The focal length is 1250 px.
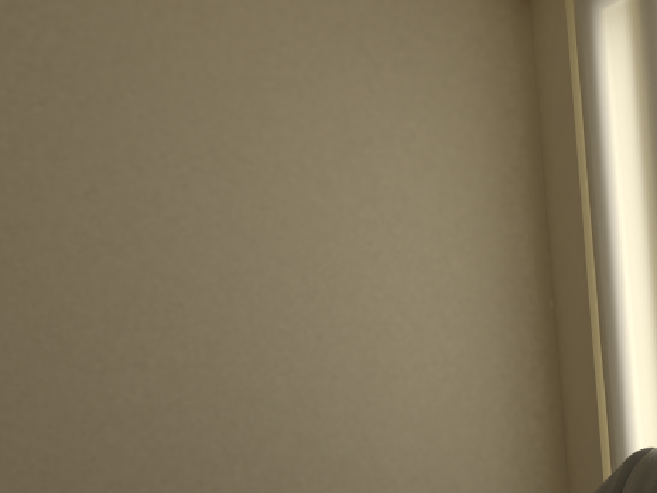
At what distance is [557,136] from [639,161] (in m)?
0.73

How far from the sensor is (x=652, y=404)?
4.24m

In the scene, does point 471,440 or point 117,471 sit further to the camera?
point 471,440

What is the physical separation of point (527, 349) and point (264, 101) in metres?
1.44

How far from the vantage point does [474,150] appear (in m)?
5.03

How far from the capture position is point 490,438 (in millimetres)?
4970

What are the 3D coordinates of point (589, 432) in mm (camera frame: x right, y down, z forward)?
(1012, 725, 4794)

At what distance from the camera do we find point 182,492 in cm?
469

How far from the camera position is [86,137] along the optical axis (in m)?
4.69

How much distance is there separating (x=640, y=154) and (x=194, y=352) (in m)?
1.79

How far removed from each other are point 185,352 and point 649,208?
70.0 inches

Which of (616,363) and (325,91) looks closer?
(616,363)

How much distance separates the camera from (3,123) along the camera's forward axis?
462 centimetres

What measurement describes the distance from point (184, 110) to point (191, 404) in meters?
1.09

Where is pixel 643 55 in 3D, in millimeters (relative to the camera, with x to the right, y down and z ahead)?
(1064, -646, 4153)

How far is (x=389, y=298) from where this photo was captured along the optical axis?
4912mm

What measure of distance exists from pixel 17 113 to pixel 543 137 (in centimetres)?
203

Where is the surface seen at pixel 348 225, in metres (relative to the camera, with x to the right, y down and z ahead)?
(0.08, -0.08, 4.89)

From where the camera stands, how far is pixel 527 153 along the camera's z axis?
5.08 m

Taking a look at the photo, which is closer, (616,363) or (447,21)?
(616,363)

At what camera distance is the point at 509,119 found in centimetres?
507
